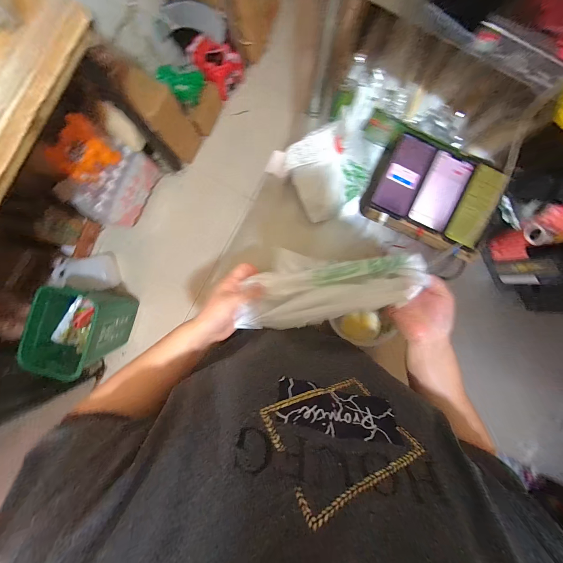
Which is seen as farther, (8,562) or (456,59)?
(456,59)

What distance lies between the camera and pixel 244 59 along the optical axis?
126.4 cm

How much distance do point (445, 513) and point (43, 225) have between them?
1516 millimetres

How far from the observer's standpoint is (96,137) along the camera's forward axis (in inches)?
37.24

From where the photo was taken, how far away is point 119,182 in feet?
3.709

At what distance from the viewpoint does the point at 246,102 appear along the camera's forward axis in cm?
135.3

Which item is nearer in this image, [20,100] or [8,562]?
[8,562]

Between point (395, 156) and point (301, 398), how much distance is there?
50.7cm

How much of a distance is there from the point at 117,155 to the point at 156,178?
11.11 inches

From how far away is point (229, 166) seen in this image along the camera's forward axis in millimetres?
1495

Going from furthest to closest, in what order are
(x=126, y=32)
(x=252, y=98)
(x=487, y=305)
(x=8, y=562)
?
(x=252, y=98) > (x=126, y=32) > (x=487, y=305) > (x=8, y=562)

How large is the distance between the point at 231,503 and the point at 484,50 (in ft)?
1.850

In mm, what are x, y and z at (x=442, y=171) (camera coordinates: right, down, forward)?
(321, -219, 500)

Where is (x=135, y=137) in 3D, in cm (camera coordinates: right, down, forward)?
(-63.5, -62.6, 109.3)

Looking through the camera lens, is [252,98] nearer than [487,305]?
No

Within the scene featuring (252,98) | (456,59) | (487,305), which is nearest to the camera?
(456,59)

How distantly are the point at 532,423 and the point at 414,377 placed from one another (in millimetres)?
594

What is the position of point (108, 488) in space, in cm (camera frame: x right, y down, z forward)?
(-12.3, 14.7, 17.8)

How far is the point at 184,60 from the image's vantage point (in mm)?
1197

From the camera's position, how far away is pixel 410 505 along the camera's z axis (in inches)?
7.37

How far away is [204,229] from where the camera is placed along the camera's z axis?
166.9 centimetres

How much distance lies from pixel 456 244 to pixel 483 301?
396 mm

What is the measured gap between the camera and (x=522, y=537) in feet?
0.589
